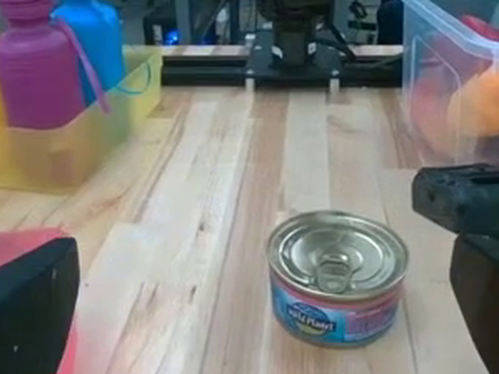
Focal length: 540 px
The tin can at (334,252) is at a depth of 13 inches.
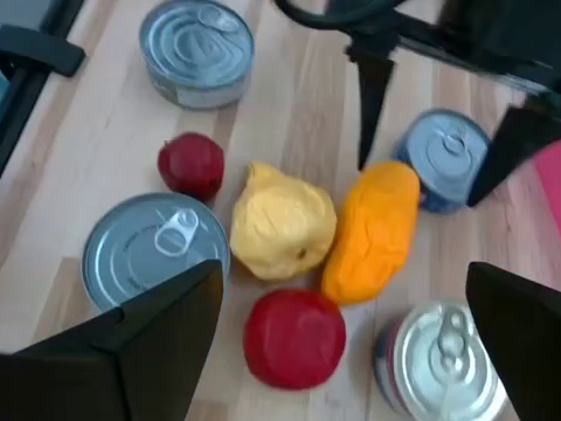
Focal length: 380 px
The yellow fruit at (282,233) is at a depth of 9 inches.
